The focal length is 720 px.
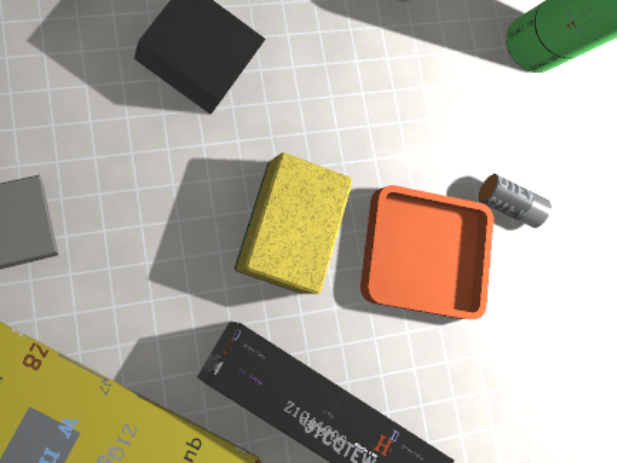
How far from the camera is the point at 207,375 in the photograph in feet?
1.638

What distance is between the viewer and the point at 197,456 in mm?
507

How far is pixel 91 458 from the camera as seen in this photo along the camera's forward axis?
0.485 meters

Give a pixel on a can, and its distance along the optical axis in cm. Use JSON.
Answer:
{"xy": [593, 10], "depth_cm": 53.0}

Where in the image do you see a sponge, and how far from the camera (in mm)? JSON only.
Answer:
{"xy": [294, 224], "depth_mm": 518}

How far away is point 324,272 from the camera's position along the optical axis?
0.522m

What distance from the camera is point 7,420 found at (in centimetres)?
47.0

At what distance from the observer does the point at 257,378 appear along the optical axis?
50.1cm

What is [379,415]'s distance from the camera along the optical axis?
0.526 metres
